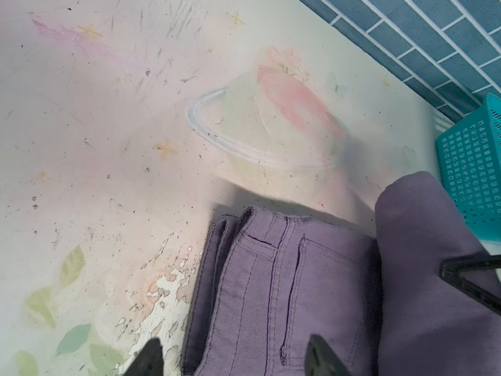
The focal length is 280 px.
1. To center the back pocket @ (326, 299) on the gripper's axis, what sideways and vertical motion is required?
right 10.2 centimeters / down 17.6 centimeters
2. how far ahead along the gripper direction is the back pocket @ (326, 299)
about 16.3 centimeters
